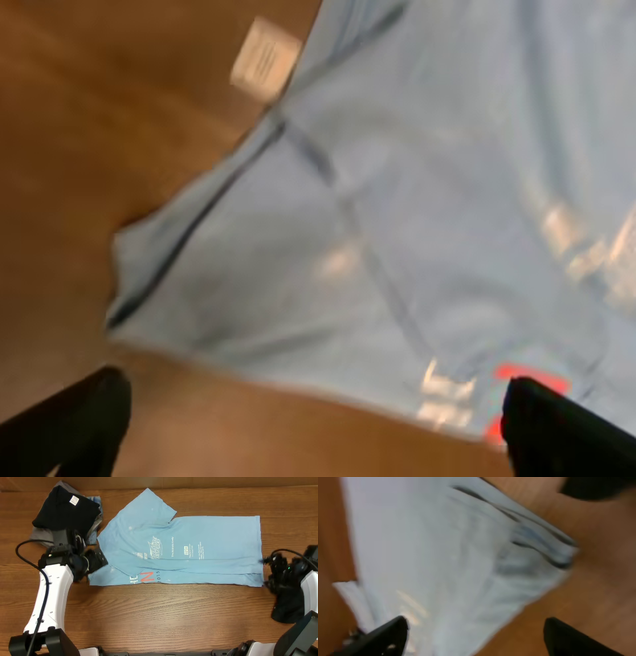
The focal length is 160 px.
Does reaching the folded layers at (467, 561) mean moving the hand left or right? left
how much further does the gripper need to advance to be level with the folded layers at (467, 561)
Report lengths in cm. Round it. Leave out the unit. 11
